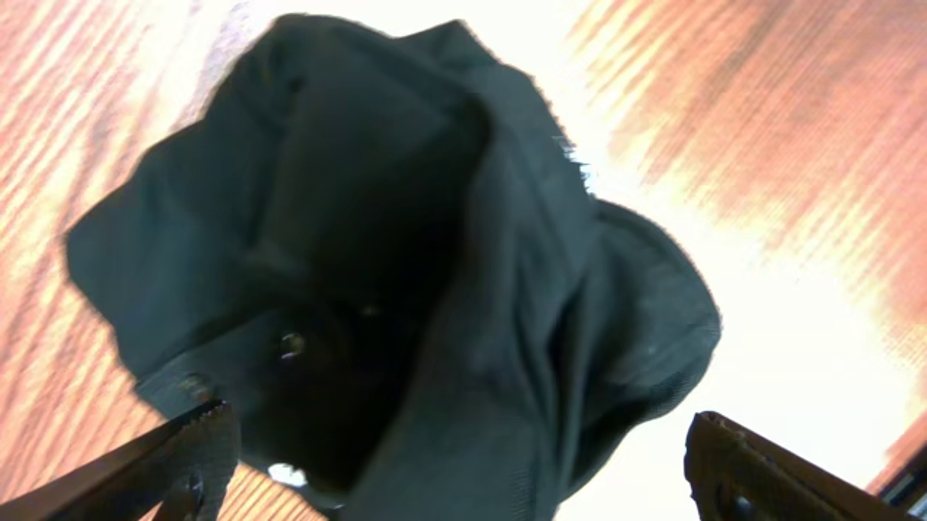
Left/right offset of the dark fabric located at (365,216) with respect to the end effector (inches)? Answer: My estimate is 1.2in to the left.
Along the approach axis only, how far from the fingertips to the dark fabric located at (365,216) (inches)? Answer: 2.7in or so.
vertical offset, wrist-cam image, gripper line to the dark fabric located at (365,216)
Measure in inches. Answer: Go 0.8in up.
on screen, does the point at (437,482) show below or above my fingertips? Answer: The point at (437,482) appears below the fingertips in the photo.
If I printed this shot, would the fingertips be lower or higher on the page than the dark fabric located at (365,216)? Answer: In the shot, the fingertips appear lower than the dark fabric located at (365,216).
